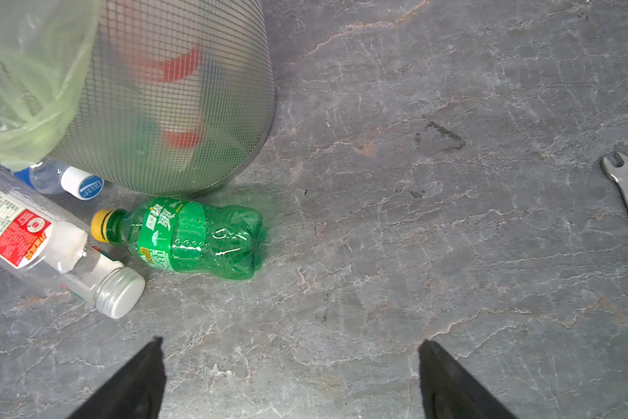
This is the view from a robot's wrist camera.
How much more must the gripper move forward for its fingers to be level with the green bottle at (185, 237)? 14.3 centimeters
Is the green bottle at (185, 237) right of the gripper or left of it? Left
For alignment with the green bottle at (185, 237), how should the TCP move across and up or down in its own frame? 9.2 centimeters left; 5.4 centimeters down
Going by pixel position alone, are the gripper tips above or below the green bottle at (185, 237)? Below
